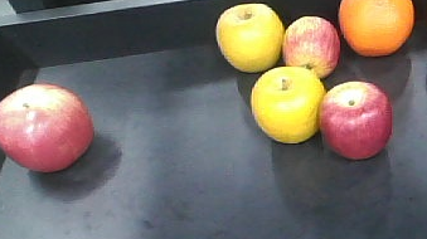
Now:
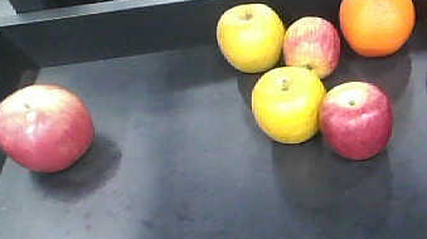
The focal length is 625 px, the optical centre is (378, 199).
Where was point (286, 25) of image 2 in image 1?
[285, 25]
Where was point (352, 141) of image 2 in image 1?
[351, 141]
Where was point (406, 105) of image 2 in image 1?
[405, 104]
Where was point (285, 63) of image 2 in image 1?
[284, 63]
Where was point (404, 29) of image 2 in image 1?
[404, 29]
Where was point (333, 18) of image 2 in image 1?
[332, 17]
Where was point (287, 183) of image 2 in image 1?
[287, 182]
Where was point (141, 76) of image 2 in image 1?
[140, 75]
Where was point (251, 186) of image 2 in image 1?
[250, 186]
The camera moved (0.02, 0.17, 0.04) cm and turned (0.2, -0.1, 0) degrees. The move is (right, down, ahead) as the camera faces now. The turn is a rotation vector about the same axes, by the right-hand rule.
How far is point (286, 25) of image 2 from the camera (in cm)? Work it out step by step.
Match in image 1: (285, 25)
Lens distortion: small
Corrected for the turn = (285, 25) rotated by (-0.2, 0.1, 0) degrees = (286, 27)
Shift in y = 27 − 25 = 2 px, too small to triangulate
Estimated depth ≈ 79.9 cm
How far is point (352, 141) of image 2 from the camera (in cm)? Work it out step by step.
Match in image 1: (351, 141)
Lens distortion: small
Corrected for the turn = (351, 141) rotated by (-0.2, 0.1, 0) degrees = (352, 143)
Shift in y = 143 − 141 = 2 px, too small to triangulate
Estimated depth ≈ 61.5 cm
